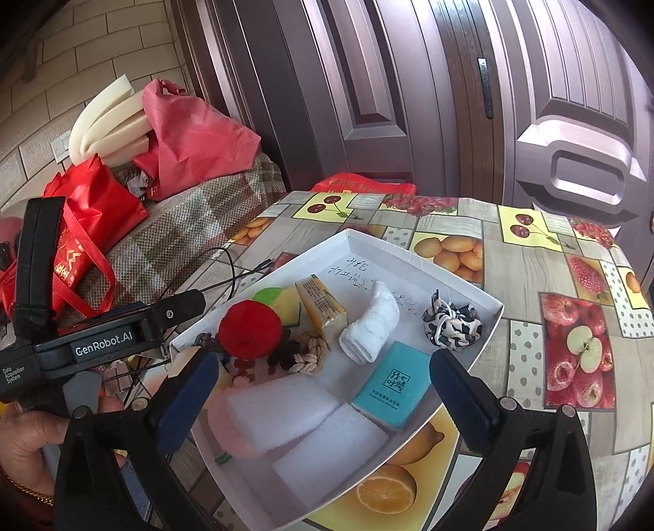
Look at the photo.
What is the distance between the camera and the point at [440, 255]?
~34.7 cm.
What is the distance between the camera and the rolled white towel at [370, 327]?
~23.3 cm.
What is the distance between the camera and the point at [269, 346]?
~25.3 cm.
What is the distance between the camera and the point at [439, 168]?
~63.6 cm.
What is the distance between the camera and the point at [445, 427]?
~17.5 cm.
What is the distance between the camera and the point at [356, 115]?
~66.8 cm.
